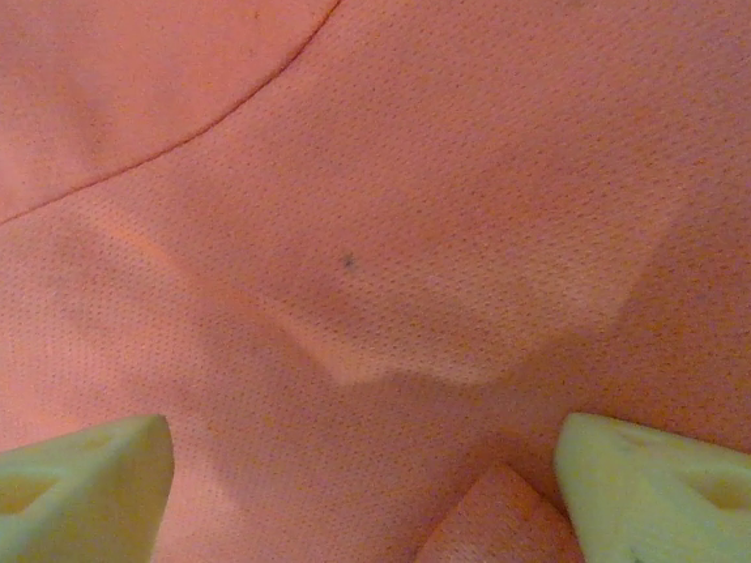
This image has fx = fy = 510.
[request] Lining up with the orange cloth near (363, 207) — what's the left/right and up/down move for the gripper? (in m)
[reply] left by 0.001 meters / up by 0.039 meters
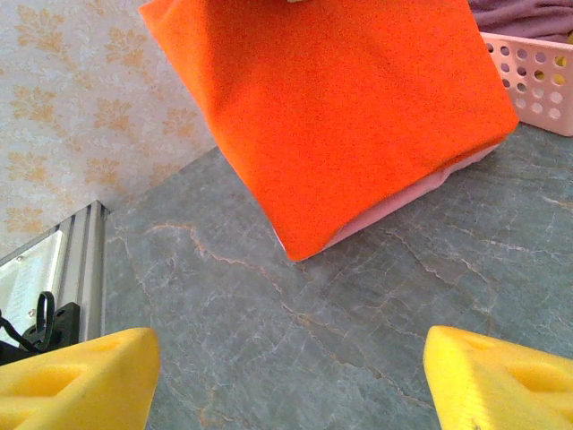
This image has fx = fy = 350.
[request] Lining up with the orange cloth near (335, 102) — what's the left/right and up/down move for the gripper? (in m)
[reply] right by 0.029 meters / up by 0.037 meters
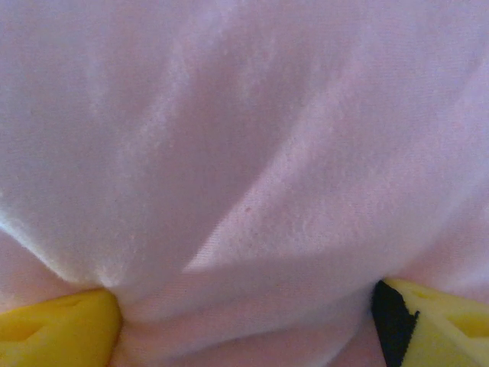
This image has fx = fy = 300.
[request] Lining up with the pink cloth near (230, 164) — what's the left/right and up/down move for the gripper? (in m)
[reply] left by 0.004 meters / up by 0.043 meters
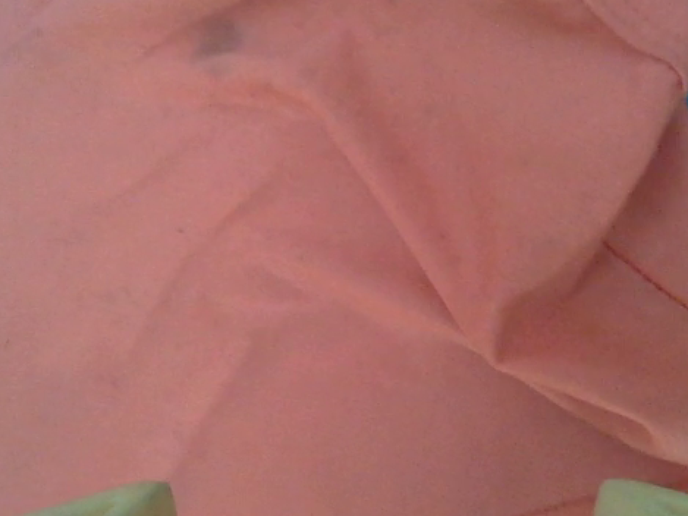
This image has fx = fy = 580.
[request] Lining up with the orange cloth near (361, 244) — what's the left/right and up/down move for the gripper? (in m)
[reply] left by 0.007 meters / up by 0.007 meters
